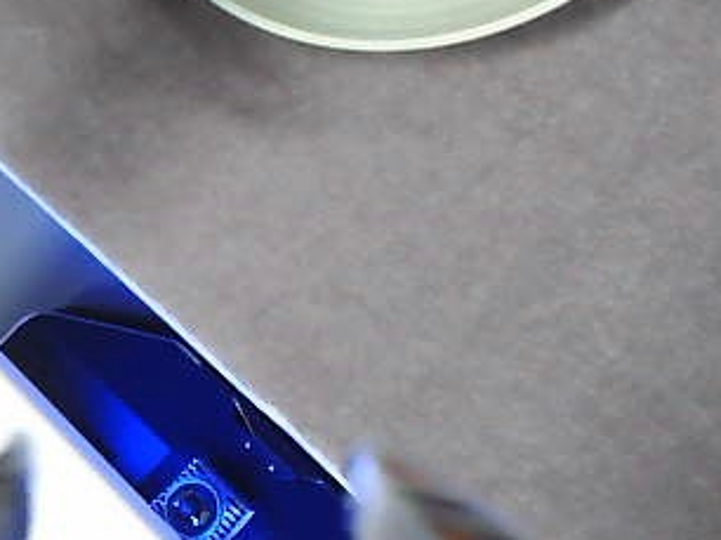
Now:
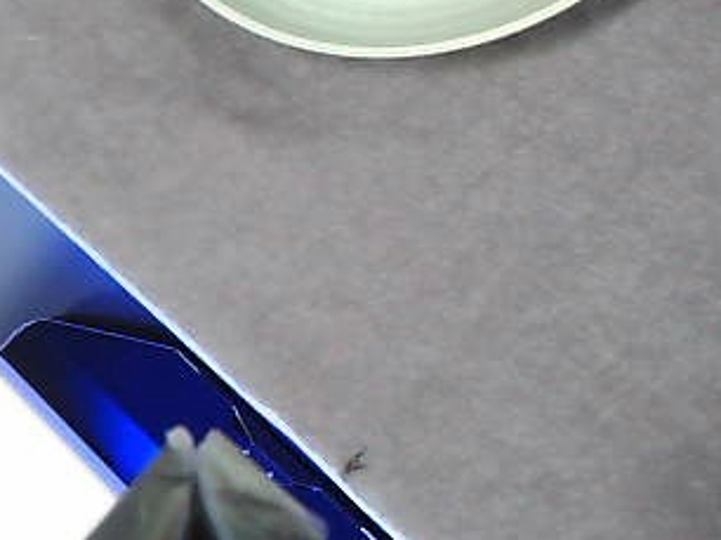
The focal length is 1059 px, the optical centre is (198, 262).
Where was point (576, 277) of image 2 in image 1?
[578, 272]
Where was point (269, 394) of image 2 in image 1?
[269, 390]
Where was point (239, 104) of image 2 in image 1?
[238, 98]
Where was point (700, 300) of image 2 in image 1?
[704, 295]
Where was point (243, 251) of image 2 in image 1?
[243, 246]
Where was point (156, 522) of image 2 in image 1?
on the gripper
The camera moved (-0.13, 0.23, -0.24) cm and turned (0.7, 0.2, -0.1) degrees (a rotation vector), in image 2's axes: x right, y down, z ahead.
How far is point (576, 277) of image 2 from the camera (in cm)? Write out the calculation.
In image 1: (578, 272)
Lens distortion: small
With the camera's turn undone = (578, 272) rotated by (-0.7, -0.2, 0.1) degrees = (574, 286)
Parallax in y = 286 - 277 = 9 px, too small to triangulate
Depth ~ 32.2 cm
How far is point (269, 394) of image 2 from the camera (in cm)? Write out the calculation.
In image 1: (269, 390)
Lens distortion: small
With the camera's turn undone = (269, 390) rotated by (-0.7, -0.2, 0.1) degrees = (265, 403)
Parallax in y = 403 - 394 = 9 px, too small to triangulate
Depth ~ 33.8 cm
